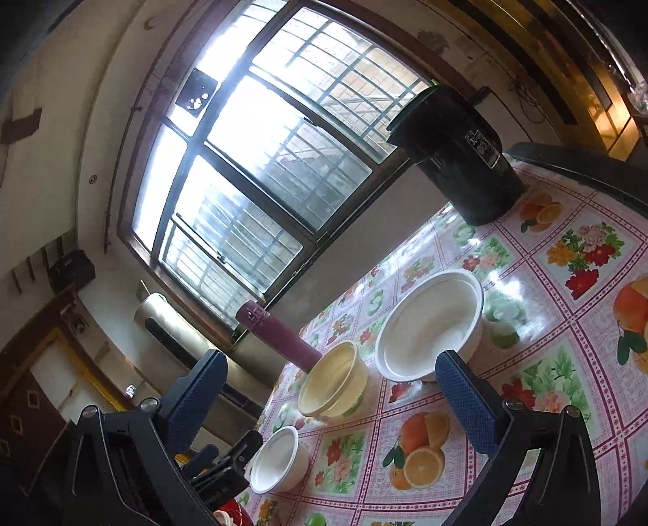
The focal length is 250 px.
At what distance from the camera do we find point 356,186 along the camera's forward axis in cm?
144.1

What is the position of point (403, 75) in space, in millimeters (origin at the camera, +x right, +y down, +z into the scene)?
(415, -1164, 1031)

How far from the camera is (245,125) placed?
4.348ft

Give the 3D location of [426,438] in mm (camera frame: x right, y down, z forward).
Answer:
(95, 158, 197)

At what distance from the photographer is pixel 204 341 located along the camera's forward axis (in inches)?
74.30

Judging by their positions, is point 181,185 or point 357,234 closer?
point 357,234

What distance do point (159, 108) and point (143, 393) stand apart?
2297 millimetres

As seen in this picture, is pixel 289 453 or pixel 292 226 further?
pixel 292 226

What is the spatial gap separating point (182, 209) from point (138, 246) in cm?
79.7

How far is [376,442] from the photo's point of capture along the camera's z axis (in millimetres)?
244

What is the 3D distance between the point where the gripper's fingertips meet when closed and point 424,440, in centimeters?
16.8

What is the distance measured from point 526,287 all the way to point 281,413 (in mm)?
542

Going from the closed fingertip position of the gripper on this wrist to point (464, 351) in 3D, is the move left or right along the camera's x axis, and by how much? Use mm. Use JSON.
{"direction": "right", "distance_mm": 122}

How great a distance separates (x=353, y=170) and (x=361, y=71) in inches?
25.47

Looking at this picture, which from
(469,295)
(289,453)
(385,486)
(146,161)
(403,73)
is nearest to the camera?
(385,486)

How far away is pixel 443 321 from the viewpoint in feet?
0.977

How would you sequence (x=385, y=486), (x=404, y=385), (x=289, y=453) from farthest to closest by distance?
(x=289, y=453)
(x=404, y=385)
(x=385, y=486)

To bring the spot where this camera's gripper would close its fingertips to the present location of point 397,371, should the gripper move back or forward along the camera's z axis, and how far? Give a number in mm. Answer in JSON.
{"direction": "forward", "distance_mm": 131}

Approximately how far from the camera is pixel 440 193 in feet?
3.610

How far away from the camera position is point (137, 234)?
196.1 centimetres

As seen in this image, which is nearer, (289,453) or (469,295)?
(469,295)

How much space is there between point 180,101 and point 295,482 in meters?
2.108

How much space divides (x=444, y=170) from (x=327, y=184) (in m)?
1.208

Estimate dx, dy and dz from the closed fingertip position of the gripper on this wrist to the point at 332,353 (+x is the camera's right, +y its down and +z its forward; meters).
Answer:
(0.002, 0.098, 0.306)

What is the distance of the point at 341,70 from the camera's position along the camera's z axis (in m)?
1.094

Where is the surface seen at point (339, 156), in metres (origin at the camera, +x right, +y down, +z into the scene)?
(0.051, -0.738, 1.375)

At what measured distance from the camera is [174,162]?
1498mm
